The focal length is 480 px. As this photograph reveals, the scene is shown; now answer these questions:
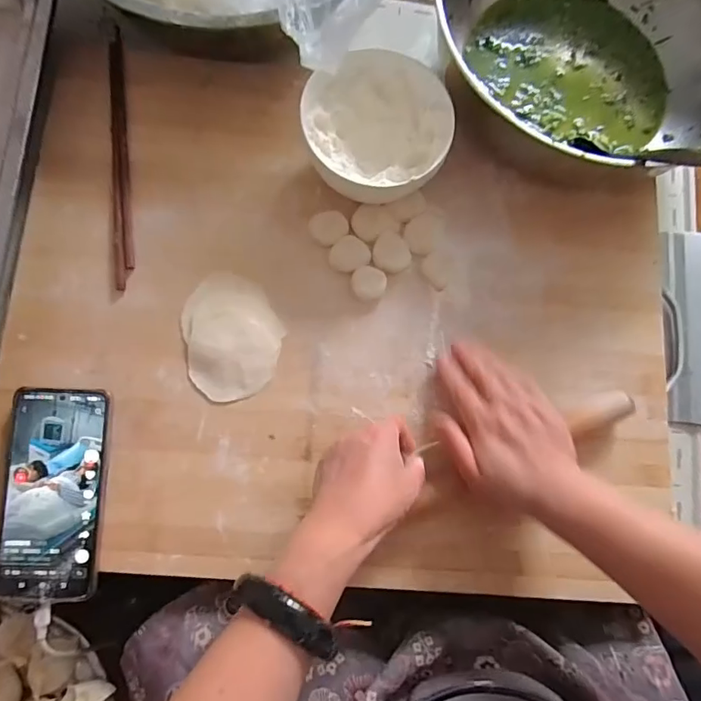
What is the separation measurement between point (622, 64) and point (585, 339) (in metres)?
0.304

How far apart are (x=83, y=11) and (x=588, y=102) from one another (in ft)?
1.727

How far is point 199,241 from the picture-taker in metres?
0.440

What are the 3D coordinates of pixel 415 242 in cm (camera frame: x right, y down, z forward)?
(5.9, -9.7, 45.3)

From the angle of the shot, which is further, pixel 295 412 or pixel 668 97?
pixel 668 97

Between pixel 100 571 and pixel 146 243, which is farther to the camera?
pixel 146 243

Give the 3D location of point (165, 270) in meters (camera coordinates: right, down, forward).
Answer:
(-0.164, -0.069, 0.429)

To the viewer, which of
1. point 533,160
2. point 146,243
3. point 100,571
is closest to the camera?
point 100,571

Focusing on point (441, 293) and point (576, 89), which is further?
point (576, 89)

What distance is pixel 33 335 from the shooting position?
1.358 ft

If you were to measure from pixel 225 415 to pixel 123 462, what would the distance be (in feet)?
0.293

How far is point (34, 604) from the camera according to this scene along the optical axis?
0.344m

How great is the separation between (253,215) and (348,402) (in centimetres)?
19.3

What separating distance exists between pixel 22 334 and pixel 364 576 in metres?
0.358

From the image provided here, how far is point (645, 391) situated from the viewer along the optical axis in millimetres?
443

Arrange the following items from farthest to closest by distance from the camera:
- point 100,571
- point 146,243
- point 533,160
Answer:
point 533,160 > point 146,243 > point 100,571

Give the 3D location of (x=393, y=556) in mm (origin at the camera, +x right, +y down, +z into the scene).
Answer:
(36, 174, 387)

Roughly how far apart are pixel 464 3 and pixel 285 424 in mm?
460

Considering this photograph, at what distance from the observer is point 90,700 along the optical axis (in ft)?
1.231

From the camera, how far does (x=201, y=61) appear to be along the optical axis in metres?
0.494

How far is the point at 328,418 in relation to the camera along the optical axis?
0.408m

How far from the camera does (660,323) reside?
0.470m

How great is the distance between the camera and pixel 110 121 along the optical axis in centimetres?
46.5
